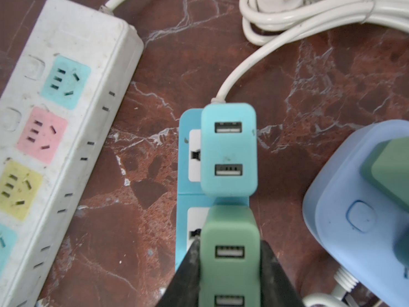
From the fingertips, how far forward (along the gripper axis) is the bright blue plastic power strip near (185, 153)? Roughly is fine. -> In the pointing direction, the distance still to close between the jaws and the bright blue plastic power strip near (185, 153) is 0.05m.
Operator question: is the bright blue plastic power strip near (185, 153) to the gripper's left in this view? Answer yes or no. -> yes
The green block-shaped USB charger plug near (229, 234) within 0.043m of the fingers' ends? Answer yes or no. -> yes
